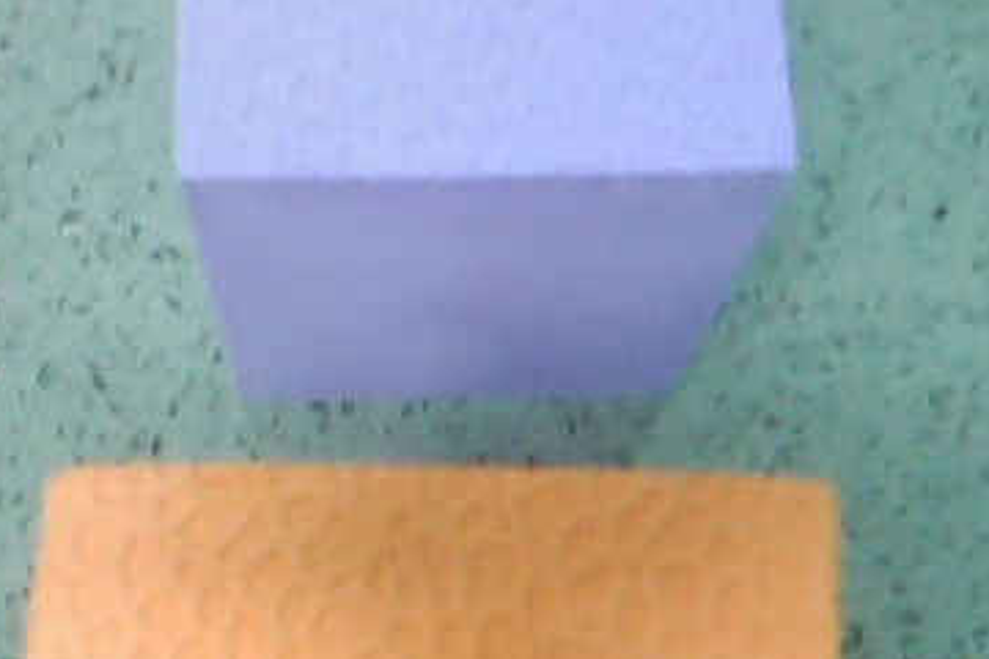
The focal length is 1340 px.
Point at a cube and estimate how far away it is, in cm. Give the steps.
Position in the image: (487, 141)
Edge pixels: (179, 153), (795, 153)
Apparent size = 795 - 179 = 616 px
Real size ~ 6.0 cm
Depth = focal length * real size / apparent size = 1340 * 6.0 / 616 = 13.1 cm
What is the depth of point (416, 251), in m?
0.144
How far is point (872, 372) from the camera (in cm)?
19.0
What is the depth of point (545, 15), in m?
0.135
